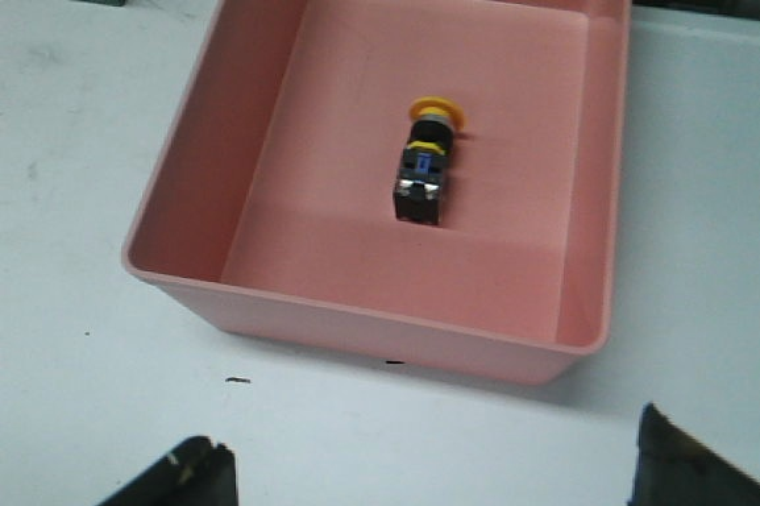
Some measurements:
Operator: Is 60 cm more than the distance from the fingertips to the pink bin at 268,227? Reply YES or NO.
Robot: YES
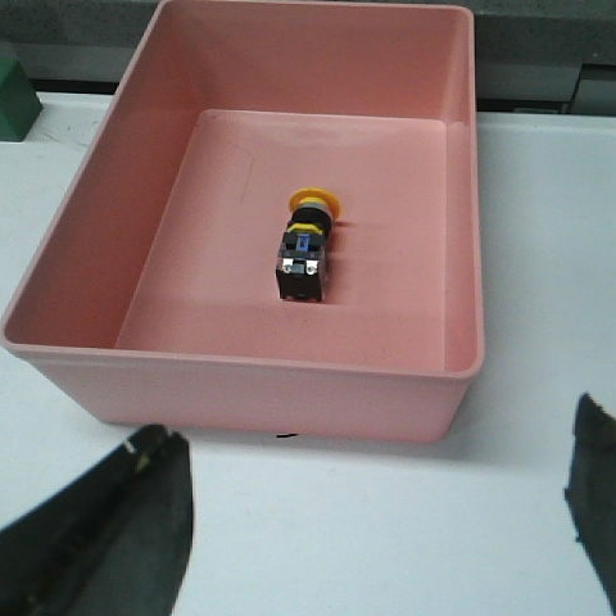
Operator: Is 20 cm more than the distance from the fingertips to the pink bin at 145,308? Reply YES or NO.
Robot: NO
